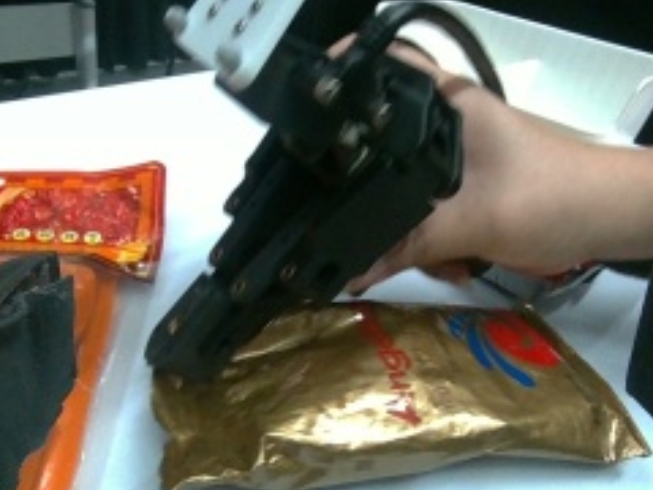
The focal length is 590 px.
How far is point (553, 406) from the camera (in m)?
0.22
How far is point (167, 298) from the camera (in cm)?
28.0
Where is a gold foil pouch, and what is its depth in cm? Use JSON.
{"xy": [398, 393], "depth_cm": 20.9}
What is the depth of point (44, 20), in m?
1.71
